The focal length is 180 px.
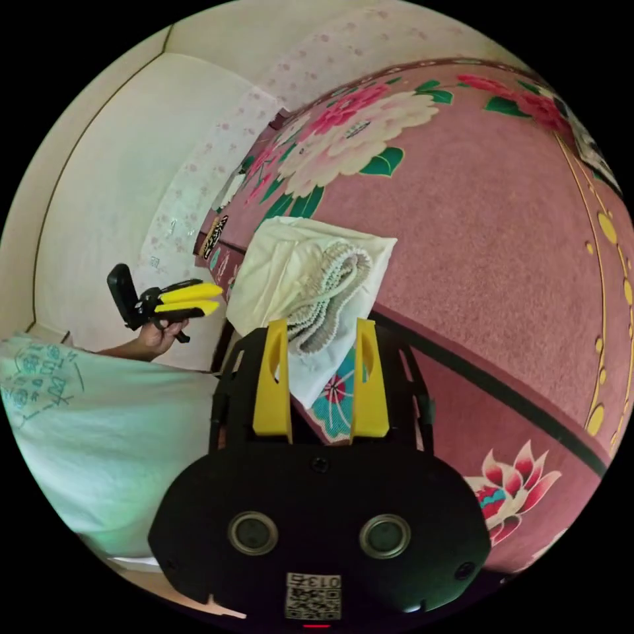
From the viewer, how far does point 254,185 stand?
115.1 cm

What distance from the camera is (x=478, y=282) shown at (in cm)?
20.3

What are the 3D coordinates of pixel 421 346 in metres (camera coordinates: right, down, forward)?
(0.148, 0.034, 0.243)

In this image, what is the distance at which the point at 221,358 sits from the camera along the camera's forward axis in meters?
3.078

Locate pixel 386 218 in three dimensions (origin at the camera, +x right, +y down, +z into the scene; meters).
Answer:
(0.137, -0.215, 0.331)

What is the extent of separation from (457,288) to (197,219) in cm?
270.8

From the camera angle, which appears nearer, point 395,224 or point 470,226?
point 470,226

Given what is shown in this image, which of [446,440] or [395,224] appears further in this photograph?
[395,224]

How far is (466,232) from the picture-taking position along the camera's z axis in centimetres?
22.3

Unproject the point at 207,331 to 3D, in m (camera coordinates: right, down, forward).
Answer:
(-1.847, 0.137, 2.728)

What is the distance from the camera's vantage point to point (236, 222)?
44.15 inches

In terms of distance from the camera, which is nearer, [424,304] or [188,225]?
[424,304]

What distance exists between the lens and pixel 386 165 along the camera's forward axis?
1.175 ft

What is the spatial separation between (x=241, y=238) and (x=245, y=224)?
0.394ft

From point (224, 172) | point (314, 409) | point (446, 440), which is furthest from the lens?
point (224, 172)

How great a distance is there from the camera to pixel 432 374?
0.733 ft

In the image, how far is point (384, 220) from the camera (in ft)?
1.089

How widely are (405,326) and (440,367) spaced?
0.080m

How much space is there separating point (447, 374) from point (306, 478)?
9.71 inches

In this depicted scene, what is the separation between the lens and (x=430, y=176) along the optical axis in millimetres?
275

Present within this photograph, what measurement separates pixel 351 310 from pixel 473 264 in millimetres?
213

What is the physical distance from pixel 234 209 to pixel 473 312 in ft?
5.860

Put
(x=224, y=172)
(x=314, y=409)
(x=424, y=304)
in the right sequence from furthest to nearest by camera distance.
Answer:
(x=224, y=172), (x=314, y=409), (x=424, y=304)
